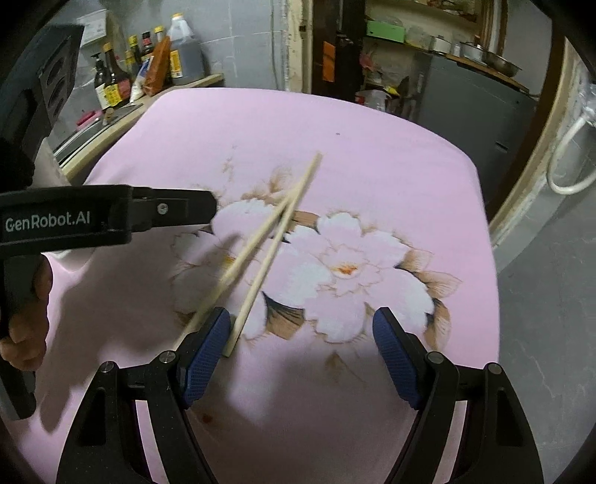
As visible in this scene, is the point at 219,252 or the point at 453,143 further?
the point at 453,143

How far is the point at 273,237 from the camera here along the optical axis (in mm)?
152

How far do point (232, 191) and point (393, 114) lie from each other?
57.95 inches

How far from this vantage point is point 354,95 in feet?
3.68

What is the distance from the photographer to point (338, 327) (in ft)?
0.38

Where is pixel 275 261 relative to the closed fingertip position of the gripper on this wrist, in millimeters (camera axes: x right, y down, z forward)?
(-16, -30, 12)

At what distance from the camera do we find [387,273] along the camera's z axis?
134 millimetres

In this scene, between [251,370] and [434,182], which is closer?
[251,370]

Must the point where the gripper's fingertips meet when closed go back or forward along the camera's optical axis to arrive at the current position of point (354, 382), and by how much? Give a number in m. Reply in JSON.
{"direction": "back", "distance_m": 0.033}

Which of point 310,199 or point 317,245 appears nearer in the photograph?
point 317,245

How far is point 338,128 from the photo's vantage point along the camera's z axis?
22.5 centimetres

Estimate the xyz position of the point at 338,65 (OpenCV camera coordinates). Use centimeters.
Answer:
(21.5, -104.3, 95.6)

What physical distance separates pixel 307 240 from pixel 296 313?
0.168 ft

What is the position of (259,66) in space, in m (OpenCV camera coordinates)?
(-0.110, -0.506, 0.464)

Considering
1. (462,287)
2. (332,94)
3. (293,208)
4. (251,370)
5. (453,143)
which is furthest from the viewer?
(332,94)

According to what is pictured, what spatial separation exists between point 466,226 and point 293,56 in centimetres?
57.4

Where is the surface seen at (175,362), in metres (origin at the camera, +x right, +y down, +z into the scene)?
(-0.044, 0.039, 0.065)

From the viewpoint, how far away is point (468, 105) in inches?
21.37

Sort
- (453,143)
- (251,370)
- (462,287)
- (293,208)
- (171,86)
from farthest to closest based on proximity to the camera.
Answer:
(453,143) > (171,86) > (293,208) > (462,287) > (251,370)

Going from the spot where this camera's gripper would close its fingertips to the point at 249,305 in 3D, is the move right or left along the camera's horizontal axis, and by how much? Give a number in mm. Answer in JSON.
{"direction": "left", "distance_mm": 29}

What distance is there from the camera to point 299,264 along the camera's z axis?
140 millimetres

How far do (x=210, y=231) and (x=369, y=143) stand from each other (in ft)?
0.58

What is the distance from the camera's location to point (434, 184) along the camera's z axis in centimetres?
17.9

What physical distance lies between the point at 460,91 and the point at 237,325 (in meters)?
0.96

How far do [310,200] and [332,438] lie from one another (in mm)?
157

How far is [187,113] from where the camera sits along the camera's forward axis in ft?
0.82

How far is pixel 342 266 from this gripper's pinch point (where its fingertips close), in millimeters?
38
